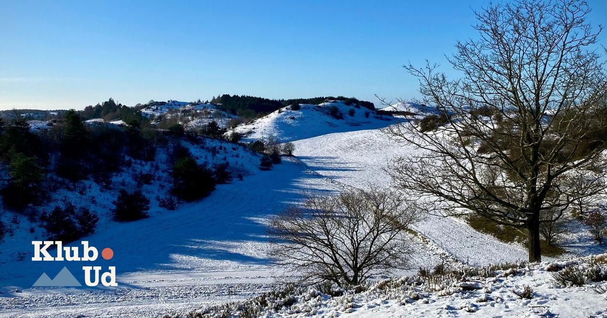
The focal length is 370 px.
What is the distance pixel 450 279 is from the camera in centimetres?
696

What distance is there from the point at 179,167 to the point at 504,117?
1224 inches

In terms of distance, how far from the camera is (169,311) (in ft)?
45.0

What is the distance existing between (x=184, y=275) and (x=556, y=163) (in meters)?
17.5

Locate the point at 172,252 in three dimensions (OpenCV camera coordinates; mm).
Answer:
(-8112, 5790, 23031)

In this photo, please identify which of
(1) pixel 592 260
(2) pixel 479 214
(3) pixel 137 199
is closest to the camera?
(1) pixel 592 260

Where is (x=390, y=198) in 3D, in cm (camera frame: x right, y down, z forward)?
(430, 194, 1841)

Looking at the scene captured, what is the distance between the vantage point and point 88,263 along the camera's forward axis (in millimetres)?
21047

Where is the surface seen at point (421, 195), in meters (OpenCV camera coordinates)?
(2.62, 0.80, 8.26)

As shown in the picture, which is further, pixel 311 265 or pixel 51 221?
pixel 51 221

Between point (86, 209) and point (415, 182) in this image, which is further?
point (86, 209)

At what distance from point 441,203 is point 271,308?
25.3 metres

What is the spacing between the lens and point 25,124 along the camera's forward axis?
32.0 metres

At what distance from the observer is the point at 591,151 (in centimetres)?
827

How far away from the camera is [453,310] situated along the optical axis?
5.29m

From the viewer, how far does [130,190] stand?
3297cm

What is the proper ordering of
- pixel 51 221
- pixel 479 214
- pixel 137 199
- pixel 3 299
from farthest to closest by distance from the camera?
1. pixel 137 199
2. pixel 51 221
3. pixel 3 299
4. pixel 479 214

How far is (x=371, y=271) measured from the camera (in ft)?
62.0

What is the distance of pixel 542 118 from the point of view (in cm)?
789

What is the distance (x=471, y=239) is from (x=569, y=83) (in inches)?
742

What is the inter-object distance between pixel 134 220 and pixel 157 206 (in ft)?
11.1

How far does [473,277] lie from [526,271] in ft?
2.94

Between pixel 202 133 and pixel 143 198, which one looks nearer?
pixel 143 198
